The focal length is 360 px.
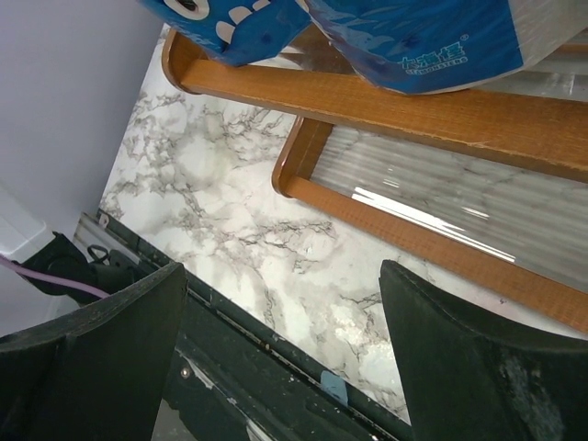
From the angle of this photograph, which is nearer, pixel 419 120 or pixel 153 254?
pixel 419 120

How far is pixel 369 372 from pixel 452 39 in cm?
25.1

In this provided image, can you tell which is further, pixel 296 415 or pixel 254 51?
pixel 296 415

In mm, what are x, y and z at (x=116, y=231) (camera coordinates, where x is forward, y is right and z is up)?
(649, -326, -16)

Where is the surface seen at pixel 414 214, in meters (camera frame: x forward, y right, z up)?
(0.288, 0.095, 0.006)

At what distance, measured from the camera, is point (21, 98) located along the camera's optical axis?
2.008 ft

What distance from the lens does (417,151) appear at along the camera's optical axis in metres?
0.297

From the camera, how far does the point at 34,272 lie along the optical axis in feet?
1.350

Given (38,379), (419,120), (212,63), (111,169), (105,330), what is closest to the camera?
(38,379)

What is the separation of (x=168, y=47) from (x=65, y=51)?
0.555 m

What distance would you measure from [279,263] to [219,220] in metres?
0.119

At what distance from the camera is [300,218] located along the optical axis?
1.188 feet

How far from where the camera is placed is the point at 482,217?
25.5cm

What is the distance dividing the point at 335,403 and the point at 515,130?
0.883 ft

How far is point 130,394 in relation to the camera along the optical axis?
10.0cm

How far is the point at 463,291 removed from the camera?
0.253 metres

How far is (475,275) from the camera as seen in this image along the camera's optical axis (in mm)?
228
